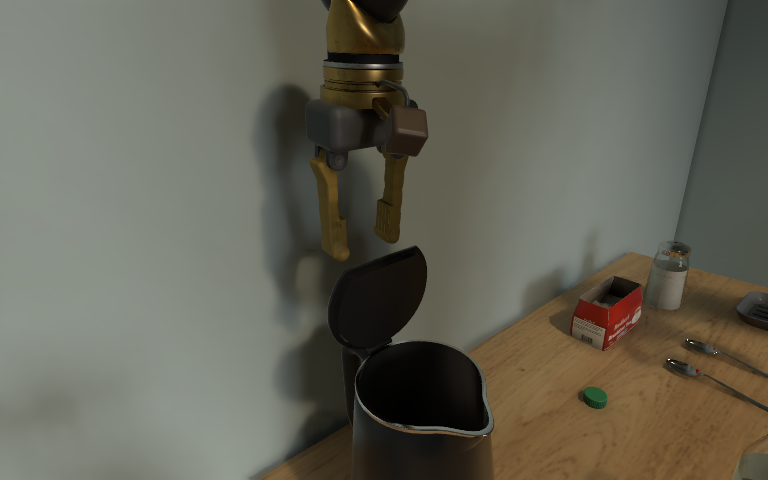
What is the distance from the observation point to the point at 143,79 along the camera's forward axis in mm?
332

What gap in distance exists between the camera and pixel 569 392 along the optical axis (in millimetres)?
607

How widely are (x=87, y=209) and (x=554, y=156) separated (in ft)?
2.30

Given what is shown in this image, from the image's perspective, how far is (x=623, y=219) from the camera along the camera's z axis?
39.55 inches

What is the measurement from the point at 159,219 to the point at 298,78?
19.3cm

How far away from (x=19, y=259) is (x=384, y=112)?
0.30 meters

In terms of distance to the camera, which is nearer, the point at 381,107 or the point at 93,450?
the point at 381,107

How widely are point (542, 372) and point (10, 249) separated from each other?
675 millimetres

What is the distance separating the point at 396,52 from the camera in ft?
0.98

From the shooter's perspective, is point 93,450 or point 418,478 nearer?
point 418,478

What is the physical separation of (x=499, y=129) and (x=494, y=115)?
2.6cm

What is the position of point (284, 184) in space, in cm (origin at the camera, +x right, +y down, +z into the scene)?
(-10.7, -6.0, 43.2)

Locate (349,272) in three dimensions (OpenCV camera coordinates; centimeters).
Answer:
(-3.0, 2.8, 34.5)

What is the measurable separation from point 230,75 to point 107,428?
0.36 metres

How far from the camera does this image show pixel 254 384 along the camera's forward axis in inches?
18.68

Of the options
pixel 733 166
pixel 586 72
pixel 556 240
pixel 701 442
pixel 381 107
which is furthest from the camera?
pixel 733 166

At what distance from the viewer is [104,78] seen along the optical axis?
1.039 ft

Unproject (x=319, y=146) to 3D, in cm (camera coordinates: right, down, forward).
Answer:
(-5.2, -7.6, 32.7)

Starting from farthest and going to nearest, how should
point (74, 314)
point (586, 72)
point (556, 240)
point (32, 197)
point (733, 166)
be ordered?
1. point (733, 166)
2. point (556, 240)
3. point (586, 72)
4. point (74, 314)
5. point (32, 197)

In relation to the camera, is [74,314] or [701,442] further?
[701,442]

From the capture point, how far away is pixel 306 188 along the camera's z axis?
449 mm

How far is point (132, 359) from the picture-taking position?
1.261 ft

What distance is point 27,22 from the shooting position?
0.928 feet
